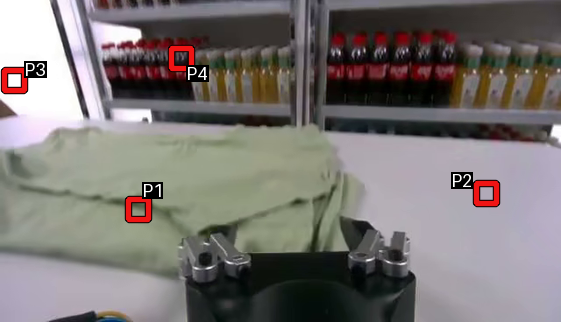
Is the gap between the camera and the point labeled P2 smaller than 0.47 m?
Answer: yes
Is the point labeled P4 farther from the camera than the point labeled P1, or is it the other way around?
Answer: the point labeled P4
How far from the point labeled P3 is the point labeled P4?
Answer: approximately 2.057 m
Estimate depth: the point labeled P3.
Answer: approximately 2.277 m
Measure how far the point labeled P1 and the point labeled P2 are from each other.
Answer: approximately 0.414 m
